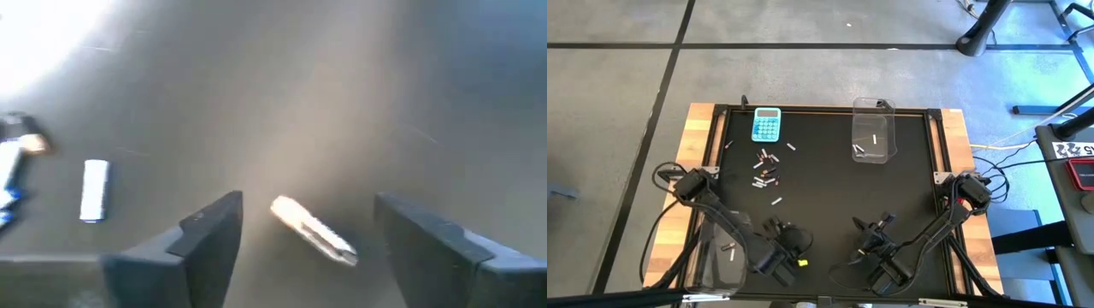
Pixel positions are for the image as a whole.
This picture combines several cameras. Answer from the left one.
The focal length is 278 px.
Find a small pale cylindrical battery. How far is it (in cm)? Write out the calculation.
Pixel: (312, 230)
Edge pixels: (274, 199), (355, 265)
Apparent size = √((355 - 274)² + (265 - 199)²) = 104 px
True size ≈ 6.3 cm
Distance from the camera = focal length · true size / apparent size = 278 · 6.3 / 104 = 16.8 cm
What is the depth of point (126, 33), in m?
0.234
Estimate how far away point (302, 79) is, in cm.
19.6
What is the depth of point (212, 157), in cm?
19.5
